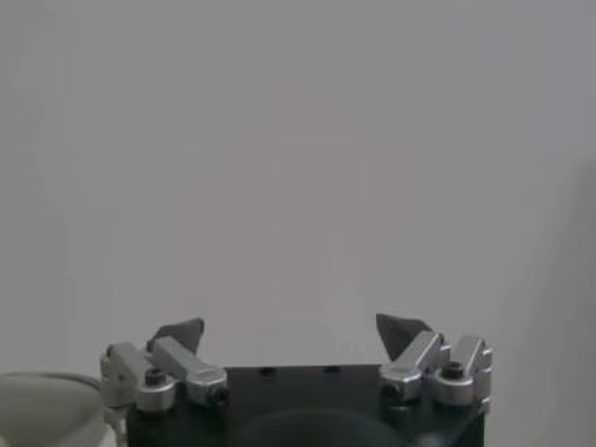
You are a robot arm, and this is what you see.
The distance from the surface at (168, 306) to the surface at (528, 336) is 491 mm.
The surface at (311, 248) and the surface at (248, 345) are 158 mm apart.
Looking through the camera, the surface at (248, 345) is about 617 mm away.
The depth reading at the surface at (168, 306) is 617 mm.
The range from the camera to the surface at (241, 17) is 639 mm.
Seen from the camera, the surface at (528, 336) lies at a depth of 622 mm.
